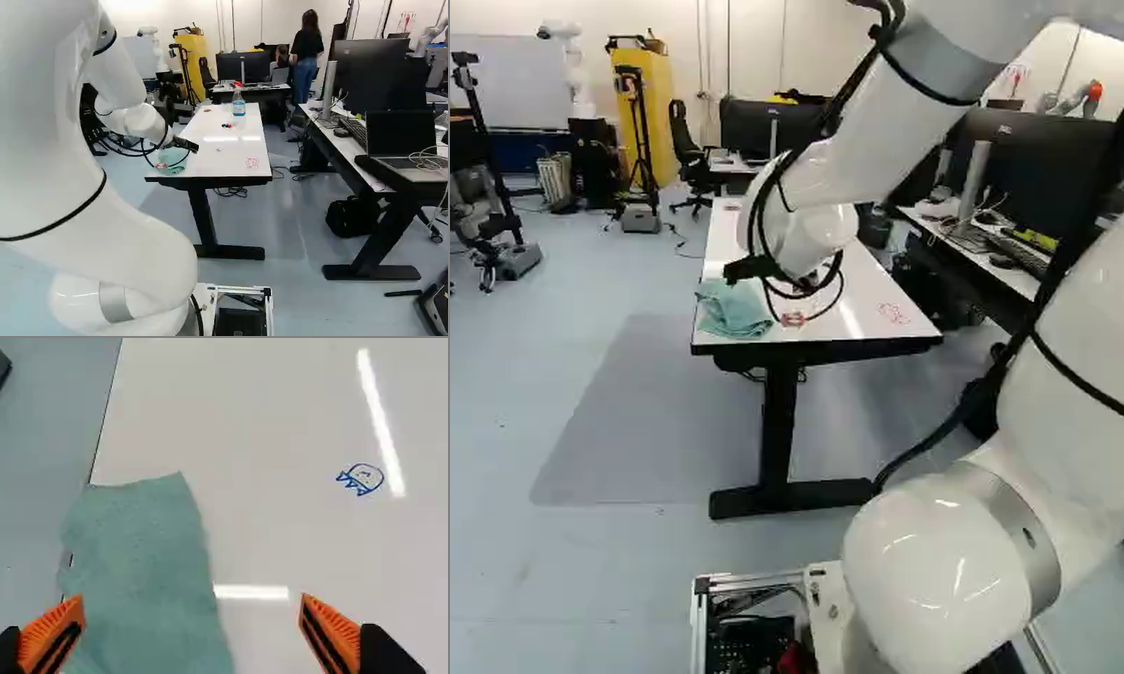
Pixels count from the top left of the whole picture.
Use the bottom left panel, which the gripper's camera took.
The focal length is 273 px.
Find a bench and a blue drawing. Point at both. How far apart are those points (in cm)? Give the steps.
Bench: at (269, 393), depth ~ 37.3 cm
Blue drawing: at (360, 479), depth ~ 29.4 cm
Gap across the image ~ 15.6 cm
Depth gap = 37.3 - 29.4 = 7.9 cm
Straight-line distance = sqrt(gap across the image**2 + depth gap**2) = sqrt(15.6**2 + 7.9**2) = 17.5 cm
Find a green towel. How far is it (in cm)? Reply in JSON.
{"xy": [143, 599], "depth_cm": 24.9}
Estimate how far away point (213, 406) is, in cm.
38.2
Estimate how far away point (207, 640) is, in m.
0.230
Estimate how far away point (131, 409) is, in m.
0.413
